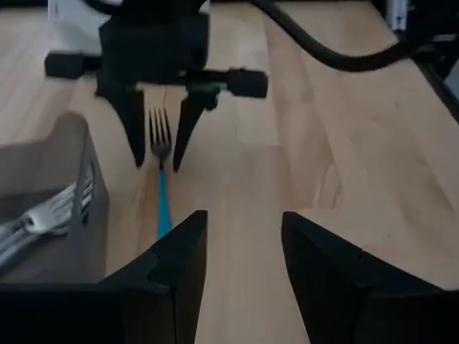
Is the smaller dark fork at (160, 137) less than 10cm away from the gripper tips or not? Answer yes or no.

No.

